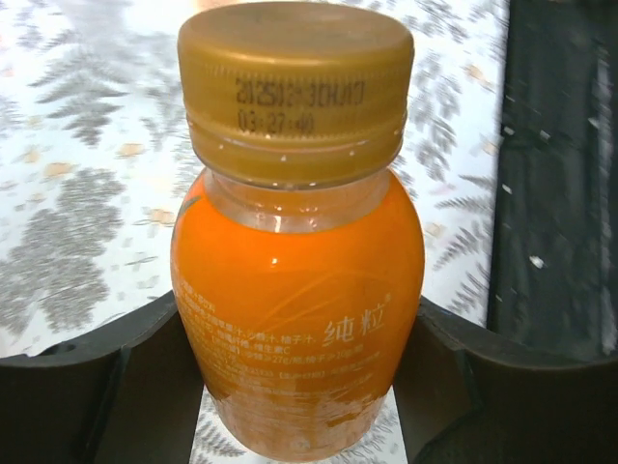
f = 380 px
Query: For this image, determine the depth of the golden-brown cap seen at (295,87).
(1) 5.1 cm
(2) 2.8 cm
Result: (1)
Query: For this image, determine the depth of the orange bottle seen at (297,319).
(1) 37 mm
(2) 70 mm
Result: (2)
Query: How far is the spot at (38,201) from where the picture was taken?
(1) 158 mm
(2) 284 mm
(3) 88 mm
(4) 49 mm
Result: (2)
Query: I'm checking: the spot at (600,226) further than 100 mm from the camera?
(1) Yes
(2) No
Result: (1)
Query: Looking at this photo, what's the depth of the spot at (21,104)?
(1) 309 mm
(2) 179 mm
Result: (1)
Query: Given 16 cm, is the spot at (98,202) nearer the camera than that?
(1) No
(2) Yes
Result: (1)
